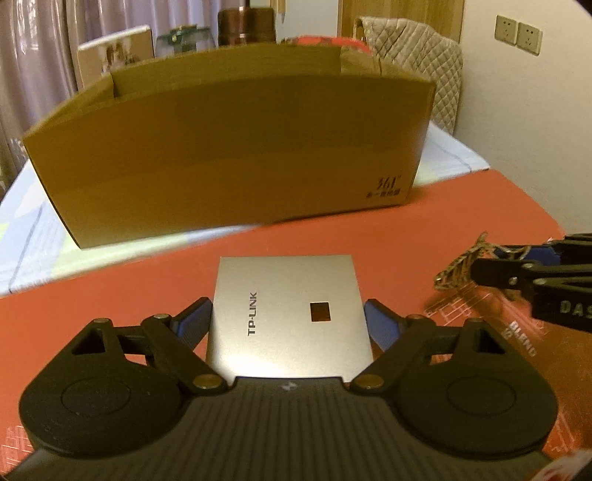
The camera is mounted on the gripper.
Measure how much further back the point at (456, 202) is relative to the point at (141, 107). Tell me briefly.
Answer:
Around 127 mm, I think.
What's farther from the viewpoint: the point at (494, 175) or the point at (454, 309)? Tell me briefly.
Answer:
The point at (494, 175) is the more distant one.
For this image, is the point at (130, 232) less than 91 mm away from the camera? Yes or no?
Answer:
no
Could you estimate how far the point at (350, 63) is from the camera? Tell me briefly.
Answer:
Looks like 298 mm.
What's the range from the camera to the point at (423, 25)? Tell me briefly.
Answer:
Maybe 528 mm.
